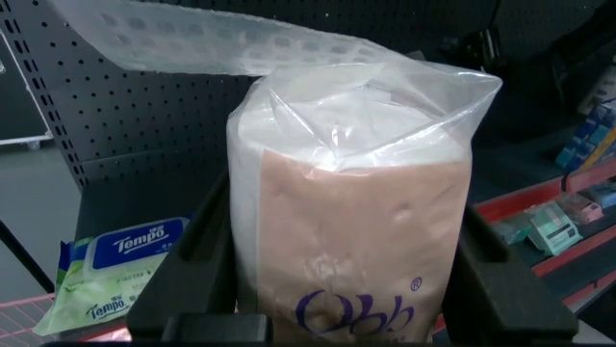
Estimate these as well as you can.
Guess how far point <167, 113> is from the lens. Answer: 55.7 cm
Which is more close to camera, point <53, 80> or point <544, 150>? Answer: Point <53, 80>
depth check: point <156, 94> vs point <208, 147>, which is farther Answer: Point <208, 147>
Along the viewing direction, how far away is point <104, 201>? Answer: 52.3 cm
